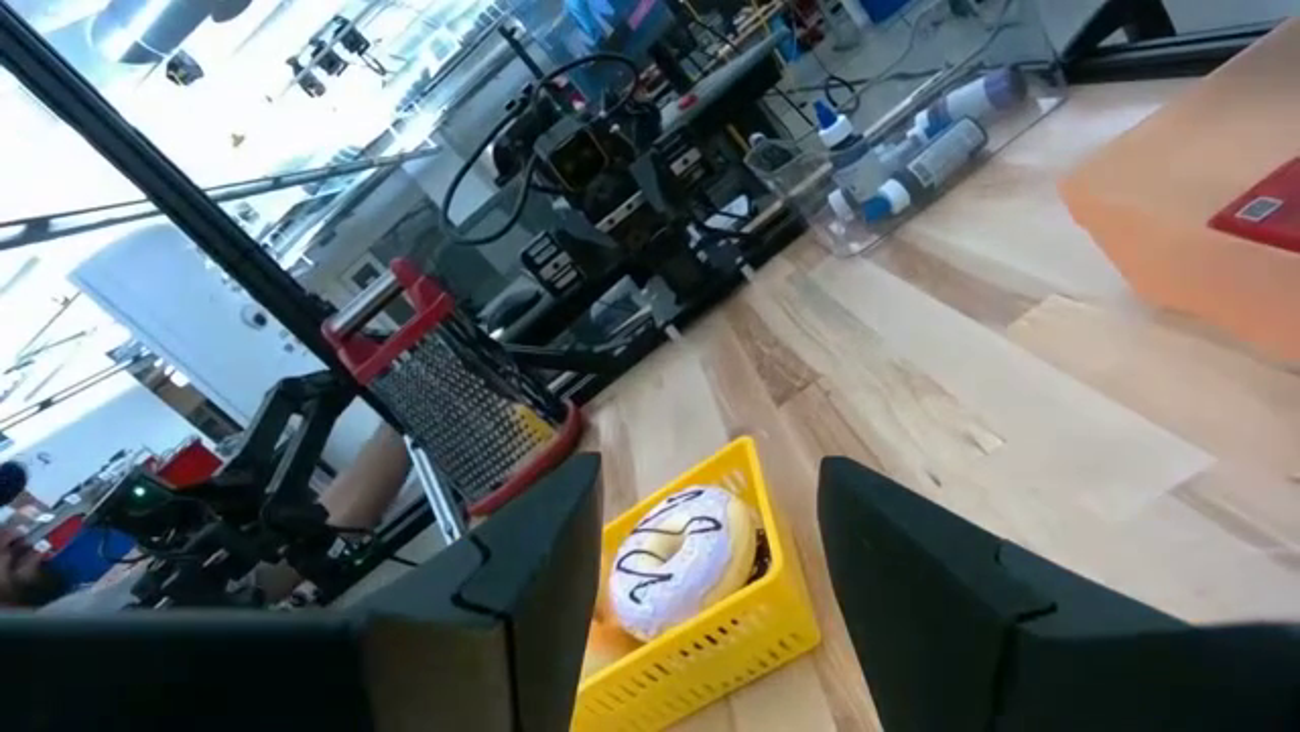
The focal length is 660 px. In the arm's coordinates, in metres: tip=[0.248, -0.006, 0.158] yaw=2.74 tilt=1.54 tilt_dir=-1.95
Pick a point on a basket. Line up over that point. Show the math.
Basket: pixel (756, 631)
Spot straight below the gripper: below the picture
Gap right in the picture ≈ -0.069 m
Gap up in the picture ≈ 0.127 m
Picture right, in the arm's axes = (cos(yaw), sin(yaw)) = (cos(2.74), sin(2.74)) = (-0.920, 0.391)
Picture up, in the arm's axes = (-sin(yaw), cos(yaw)) = (-0.391, -0.920)
Move = gap right × picture right + gap up × picture up = -0.069 × (-0.920, 0.391) + 0.127 × (-0.391, -0.920) = (0.014, -0.144) m
New position = tip + move = (0.248, -0.006) + (0.014, -0.144) = (0.262, -0.150) m
Length of the move = √(0.014² + (-0.144)²) = 0.145 m
Lined up before moving (within 0.02 m)? 0.145 ≥ 0.02, so no
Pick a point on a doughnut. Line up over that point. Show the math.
Doughnut: pixel (683, 558)
Spot straight below the gripper: below the picture
Gap right in the picture ≈ -0.082 m
Gap up in the picture ≈ 0.155 m
Picture right, in the arm's axes = (cos(yaw), sin(yaw)) = (cos(2.74), sin(2.74)) = (-0.920, 0.391)
Picture up, in the arm's axes = (-sin(yaw), cos(yaw)) = (-0.391, -0.920)
Move = gap right × picture right + gap up × picture up = -0.082 × (-0.920, 0.391) + 0.155 × (-0.391, -0.920) = (0.015, -0.175) m
New position = tip + move = (0.248, -0.006) + (0.015, -0.175) = (0.263, -0.181) m
Length of the move = √(0.015² + (-0.175)²) = 0.176 m
Lined up before moving (within 0.02 m)? 0.176 ≥ 0.02, so no
